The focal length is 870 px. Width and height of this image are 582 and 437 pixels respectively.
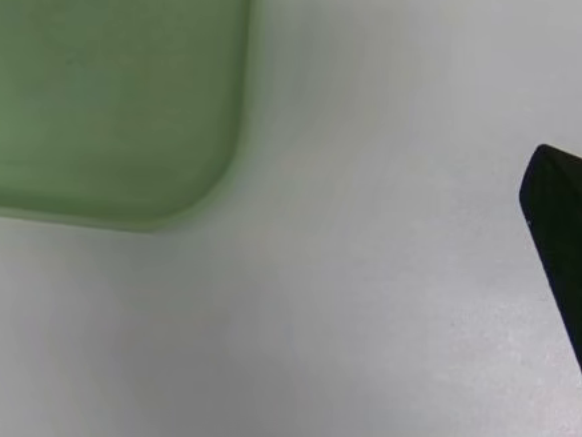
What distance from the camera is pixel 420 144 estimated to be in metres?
0.267

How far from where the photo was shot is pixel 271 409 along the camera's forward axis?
275 millimetres

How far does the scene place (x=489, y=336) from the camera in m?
0.270

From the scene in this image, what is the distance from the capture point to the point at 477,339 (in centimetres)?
27.0

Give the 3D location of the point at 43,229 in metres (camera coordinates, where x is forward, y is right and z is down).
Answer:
(0.273, -0.081, 0.004)

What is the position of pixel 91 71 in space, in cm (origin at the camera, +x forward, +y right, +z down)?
(26.8, -6.3, -4.7)

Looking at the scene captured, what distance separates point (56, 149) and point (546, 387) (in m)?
0.163

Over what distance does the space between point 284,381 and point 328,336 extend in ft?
0.065

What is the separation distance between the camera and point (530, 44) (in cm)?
26.4

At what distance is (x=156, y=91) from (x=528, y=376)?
0.138m

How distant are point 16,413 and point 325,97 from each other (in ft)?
0.472

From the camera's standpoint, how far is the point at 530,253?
0.267 meters

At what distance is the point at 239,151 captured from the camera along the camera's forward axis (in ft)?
0.879

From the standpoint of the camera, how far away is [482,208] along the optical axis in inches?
10.52

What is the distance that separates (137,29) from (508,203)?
12.1 cm

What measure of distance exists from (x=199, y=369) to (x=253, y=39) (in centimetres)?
10.4

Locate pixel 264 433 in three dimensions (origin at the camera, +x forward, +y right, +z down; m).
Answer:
(0.276, -0.009, 0.067)

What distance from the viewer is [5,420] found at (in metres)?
0.280
